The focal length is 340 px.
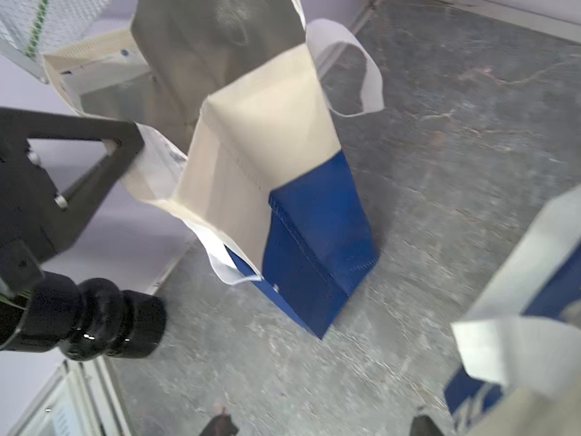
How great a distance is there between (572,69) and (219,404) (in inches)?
21.23

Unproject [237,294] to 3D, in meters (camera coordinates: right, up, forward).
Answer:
(-0.072, -0.100, 0.475)

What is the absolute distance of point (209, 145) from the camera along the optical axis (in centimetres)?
20.2

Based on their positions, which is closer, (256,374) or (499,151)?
(499,151)

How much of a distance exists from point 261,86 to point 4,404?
2.376 ft

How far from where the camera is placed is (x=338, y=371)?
36.6 centimetres

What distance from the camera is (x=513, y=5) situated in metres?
0.410

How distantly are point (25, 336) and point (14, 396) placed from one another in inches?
12.40

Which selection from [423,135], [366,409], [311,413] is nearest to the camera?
[366,409]

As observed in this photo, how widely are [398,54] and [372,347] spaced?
0.364m

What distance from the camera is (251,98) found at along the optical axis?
0.682 feet

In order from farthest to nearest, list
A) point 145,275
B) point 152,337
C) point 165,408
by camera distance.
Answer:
point 145,275
point 152,337
point 165,408

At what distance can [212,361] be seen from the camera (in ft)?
1.506

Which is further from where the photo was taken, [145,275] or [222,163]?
[145,275]

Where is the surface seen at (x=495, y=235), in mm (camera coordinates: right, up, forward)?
(208, -16, 331)

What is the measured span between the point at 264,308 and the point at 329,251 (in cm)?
16.5

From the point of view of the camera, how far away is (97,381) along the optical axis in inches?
22.21

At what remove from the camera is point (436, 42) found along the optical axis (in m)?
0.450

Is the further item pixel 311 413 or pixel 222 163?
pixel 311 413

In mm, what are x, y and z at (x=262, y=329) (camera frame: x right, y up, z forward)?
(-34, -134, 436)

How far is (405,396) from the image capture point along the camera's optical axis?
32.2 centimetres

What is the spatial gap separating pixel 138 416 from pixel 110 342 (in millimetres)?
114

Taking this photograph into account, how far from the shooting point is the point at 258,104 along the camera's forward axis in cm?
21.0
